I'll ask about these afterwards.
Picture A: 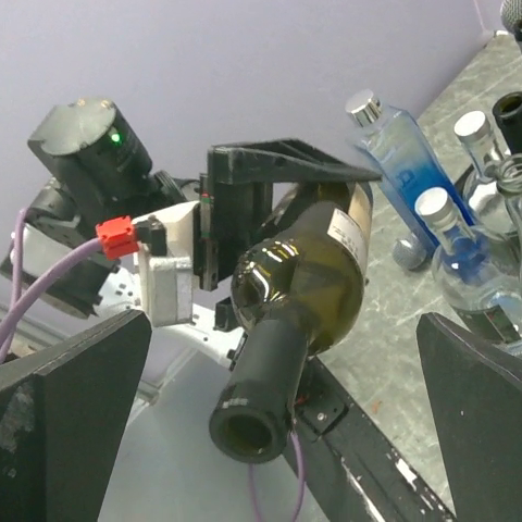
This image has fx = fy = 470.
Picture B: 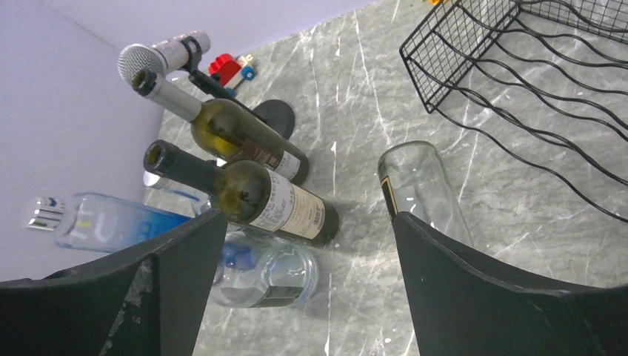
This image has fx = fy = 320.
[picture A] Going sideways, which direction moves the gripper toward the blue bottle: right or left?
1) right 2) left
1)
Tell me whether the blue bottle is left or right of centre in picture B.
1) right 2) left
2)
